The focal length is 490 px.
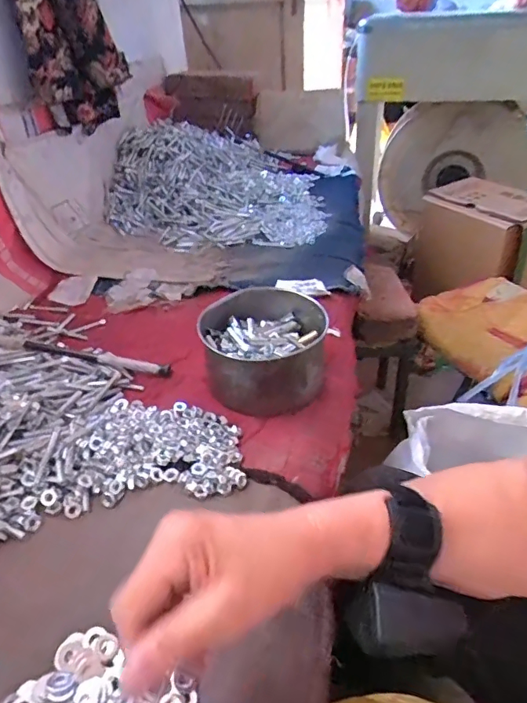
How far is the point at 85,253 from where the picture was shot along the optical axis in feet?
2.857

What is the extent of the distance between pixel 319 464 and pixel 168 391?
201mm

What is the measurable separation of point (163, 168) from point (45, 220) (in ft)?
1.121

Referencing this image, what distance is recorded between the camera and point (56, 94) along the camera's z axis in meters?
0.782

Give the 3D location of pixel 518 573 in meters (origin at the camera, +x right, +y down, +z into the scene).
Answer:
(0.174, 0.151, 0.332)

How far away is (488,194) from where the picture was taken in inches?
49.26

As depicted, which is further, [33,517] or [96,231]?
[96,231]

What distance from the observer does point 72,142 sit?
0.918 m

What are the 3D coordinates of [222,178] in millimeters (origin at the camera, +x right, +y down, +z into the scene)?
(-93, -390, 1097)

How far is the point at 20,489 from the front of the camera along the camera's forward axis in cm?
43.5

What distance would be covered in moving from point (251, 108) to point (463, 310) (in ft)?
2.412

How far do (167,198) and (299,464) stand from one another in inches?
29.61

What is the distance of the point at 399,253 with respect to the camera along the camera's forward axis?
1.482 metres

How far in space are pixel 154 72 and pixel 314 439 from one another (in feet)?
3.868

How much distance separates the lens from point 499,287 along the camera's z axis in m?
1.082

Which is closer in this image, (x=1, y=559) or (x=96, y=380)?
(x=1, y=559)

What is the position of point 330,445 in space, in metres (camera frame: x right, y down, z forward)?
(0.069, 0.096, 0.499)

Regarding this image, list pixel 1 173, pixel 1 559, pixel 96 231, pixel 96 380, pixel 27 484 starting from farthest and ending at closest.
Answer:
pixel 96 231
pixel 1 173
pixel 96 380
pixel 27 484
pixel 1 559

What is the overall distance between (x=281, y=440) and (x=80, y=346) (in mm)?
330

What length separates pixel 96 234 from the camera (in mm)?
933

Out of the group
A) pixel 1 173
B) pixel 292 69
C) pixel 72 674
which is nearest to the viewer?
pixel 72 674

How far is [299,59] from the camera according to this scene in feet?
5.017

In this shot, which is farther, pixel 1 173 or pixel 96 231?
pixel 96 231
